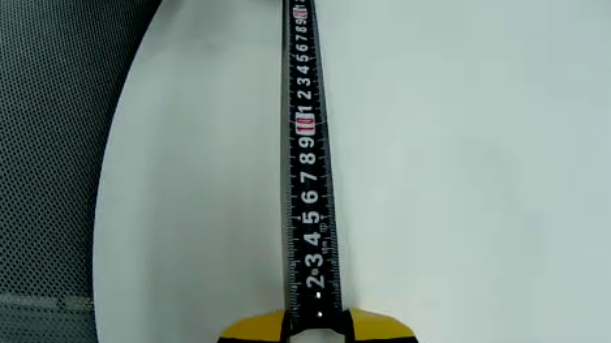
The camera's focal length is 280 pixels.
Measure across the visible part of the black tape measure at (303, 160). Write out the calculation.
Actual size ~ 2.1 cm
Opposite edges: (285, 161), (328, 160)
Apparent size = sqrt((328 - 285)**2 + (161 - 160)**2) = 43 px
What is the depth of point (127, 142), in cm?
16.6
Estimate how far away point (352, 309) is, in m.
0.10
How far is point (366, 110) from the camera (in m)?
0.16
